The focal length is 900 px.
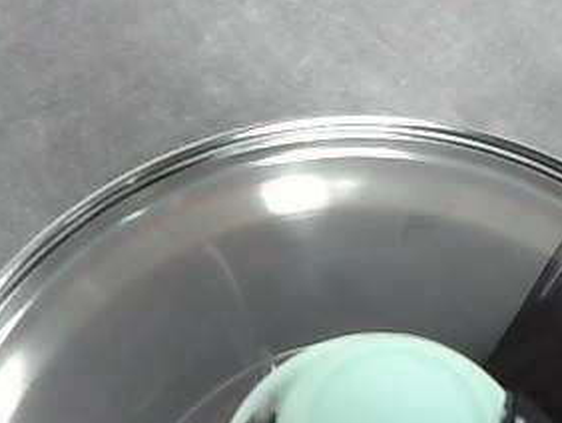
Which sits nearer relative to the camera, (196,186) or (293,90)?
(196,186)

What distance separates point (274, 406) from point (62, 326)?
0.208 feet

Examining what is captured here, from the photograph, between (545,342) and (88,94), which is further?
(88,94)

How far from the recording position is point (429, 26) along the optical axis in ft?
1.252

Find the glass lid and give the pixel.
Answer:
(140, 398)

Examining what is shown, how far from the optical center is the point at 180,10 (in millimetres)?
391

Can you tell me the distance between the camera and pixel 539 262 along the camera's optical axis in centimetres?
18.0

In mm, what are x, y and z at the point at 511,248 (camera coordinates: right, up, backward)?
(47, -8, -181)

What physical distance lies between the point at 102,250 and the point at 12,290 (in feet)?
0.055

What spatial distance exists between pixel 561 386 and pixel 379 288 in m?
0.041

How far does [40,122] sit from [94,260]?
0.680ft

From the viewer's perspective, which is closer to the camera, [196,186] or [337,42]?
[196,186]

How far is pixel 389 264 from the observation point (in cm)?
18.4

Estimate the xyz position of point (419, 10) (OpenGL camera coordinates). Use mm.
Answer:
(59, 86, -386)

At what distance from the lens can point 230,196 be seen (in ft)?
0.587

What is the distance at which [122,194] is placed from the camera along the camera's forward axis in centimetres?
17.4

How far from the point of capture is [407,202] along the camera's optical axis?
0.183 metres

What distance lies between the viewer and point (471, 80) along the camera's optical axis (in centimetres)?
36.7
